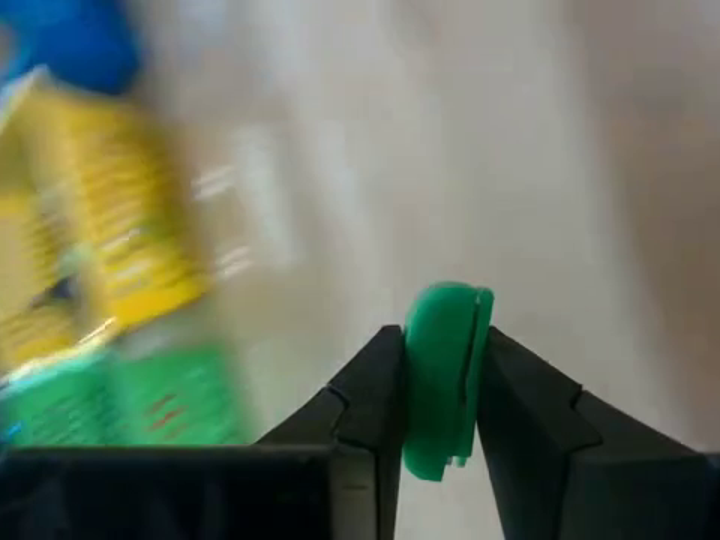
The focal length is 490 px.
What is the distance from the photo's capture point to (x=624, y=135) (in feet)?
0.384

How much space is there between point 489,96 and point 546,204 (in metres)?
0.035

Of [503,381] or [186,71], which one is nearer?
[503,381]

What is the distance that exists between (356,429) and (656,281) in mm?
95

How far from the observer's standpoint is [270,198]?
202 mm

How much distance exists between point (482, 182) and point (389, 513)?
0.336ft

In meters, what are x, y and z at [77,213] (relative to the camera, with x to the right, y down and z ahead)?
(-0.115, -0.023, 0.207)

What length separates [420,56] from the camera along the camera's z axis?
0.149 metres

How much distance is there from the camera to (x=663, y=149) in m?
0.112

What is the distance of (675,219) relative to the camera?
0.112 meters

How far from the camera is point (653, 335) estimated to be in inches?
4.71

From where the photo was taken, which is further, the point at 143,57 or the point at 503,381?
the point at 143,57

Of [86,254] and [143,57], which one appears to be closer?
[86,254]

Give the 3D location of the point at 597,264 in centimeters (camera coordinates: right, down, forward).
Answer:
(6.4, -0.1, 12.6)

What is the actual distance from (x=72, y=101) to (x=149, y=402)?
0.442 ft

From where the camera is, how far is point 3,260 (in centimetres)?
30.4

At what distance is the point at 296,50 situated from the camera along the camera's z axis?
180 mm
